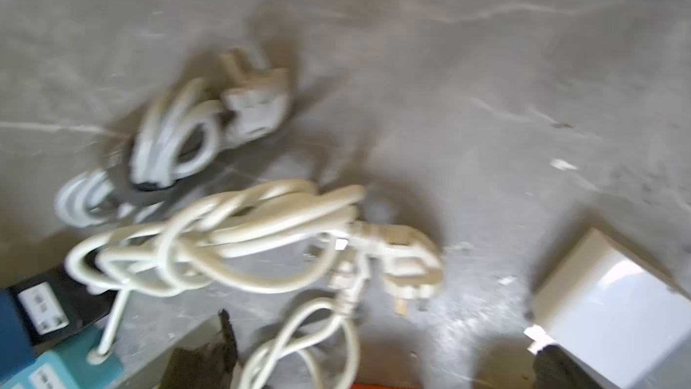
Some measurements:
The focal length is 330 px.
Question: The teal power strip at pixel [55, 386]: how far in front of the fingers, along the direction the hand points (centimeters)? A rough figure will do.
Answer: 10 centimeters

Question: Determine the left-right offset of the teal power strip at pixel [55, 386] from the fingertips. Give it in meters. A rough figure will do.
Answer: left by 0.26 meters

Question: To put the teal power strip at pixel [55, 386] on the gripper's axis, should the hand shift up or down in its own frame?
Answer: down

